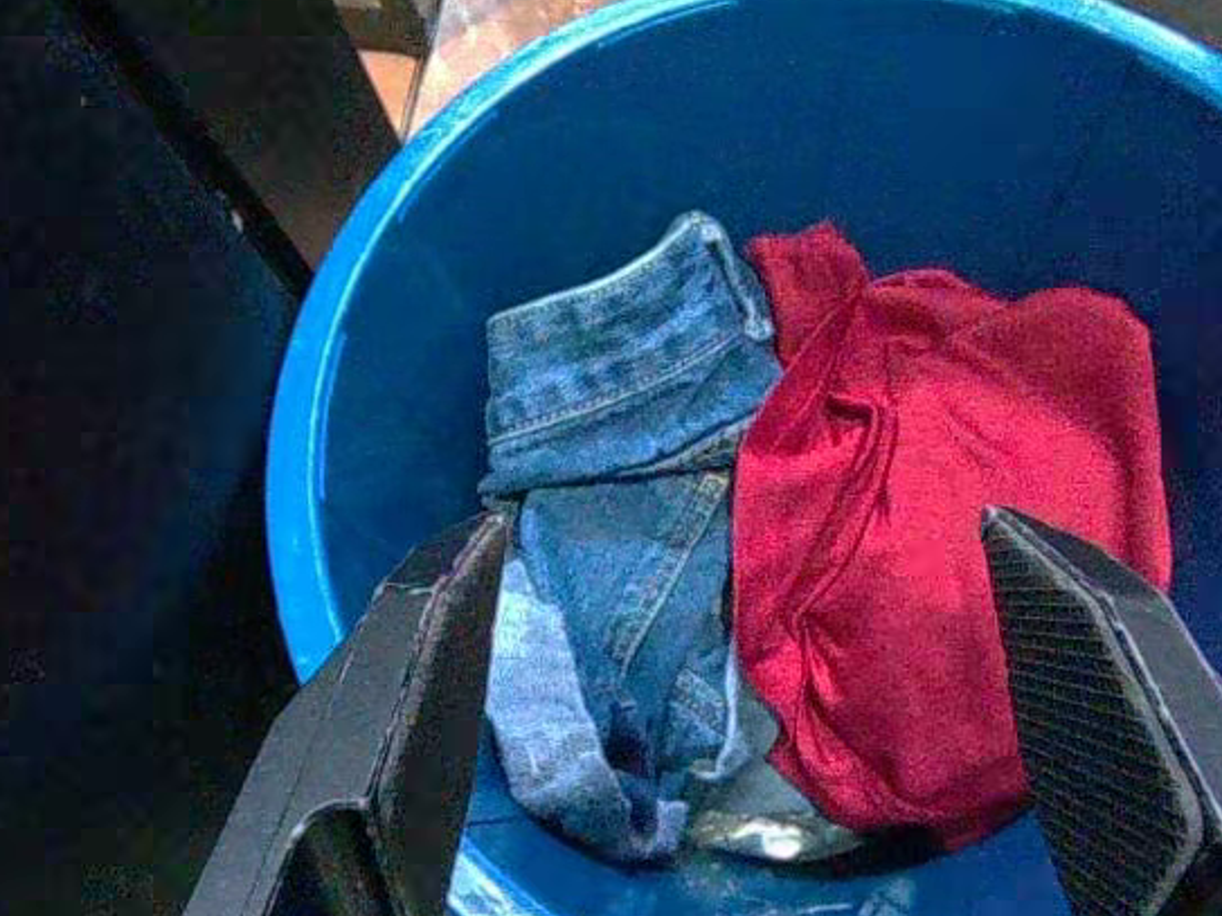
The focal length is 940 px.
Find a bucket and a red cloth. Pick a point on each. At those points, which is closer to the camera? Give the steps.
Bucket: pixel (1004, 129), depth ≈ 32.6 cm
Red cloth: pixel (932, 399), depth ≈ 36.2 cm
Compare the depths: 32.6 < 36.2
Closer to the camera: bucket
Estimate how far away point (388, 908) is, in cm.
7.5
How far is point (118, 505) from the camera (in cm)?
20.8
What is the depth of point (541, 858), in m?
0.226
